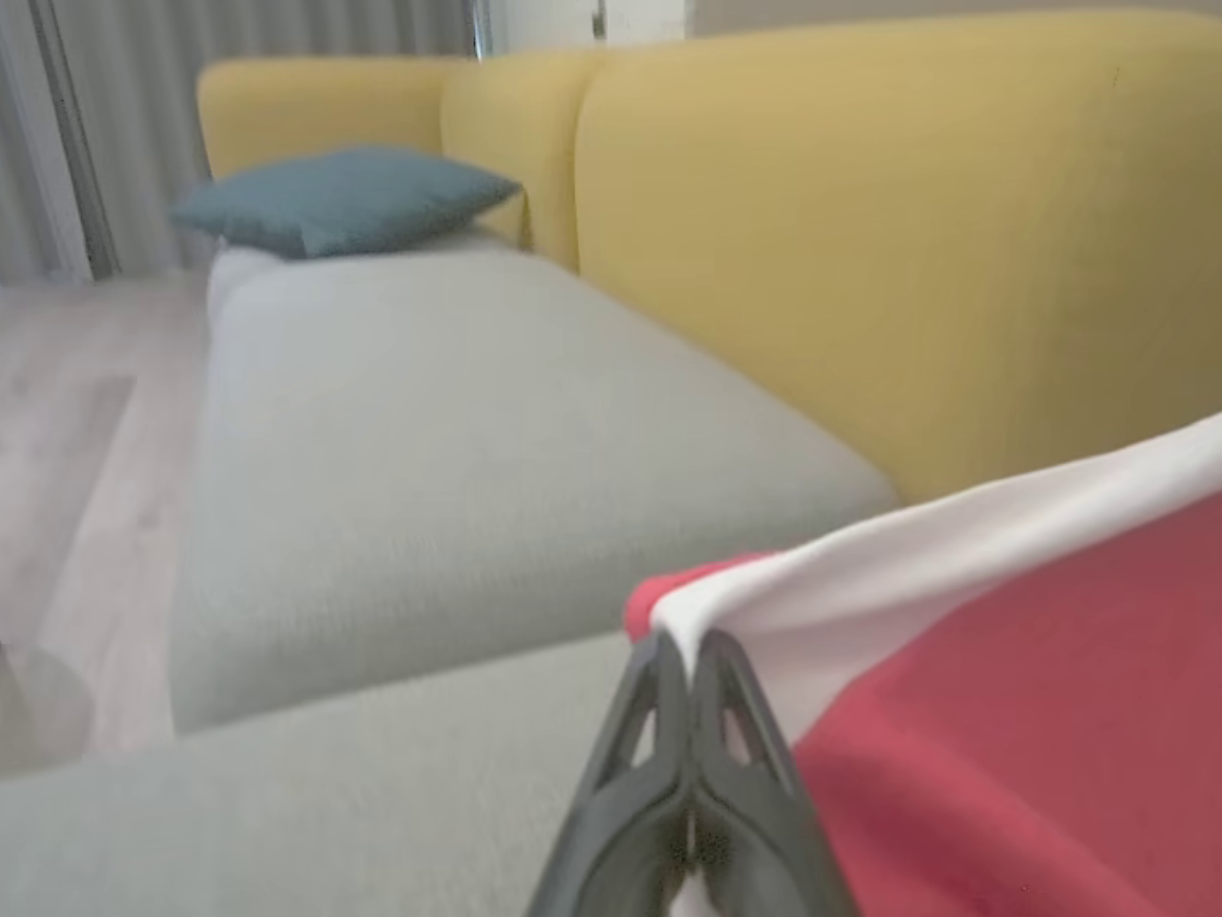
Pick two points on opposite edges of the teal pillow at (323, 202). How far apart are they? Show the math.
True size ≈ 64.7 cm
Endpoints: (172, 214), (519, 187)
Size in pixels = √((519 − 172)² + (214 − 187)²) = 348 px
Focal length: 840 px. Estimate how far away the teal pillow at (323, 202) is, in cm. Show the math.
Distance = focal length × true size / size in pixels = 840 × 64.7 / 348 = 156.2 cm
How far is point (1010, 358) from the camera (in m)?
0.633
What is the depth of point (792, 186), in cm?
84.6
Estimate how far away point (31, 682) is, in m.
0.985
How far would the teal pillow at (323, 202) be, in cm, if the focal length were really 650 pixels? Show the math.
Distance = focal length × true size / size in pixels = 650 × 64.7 / 348 = 120.8 cm
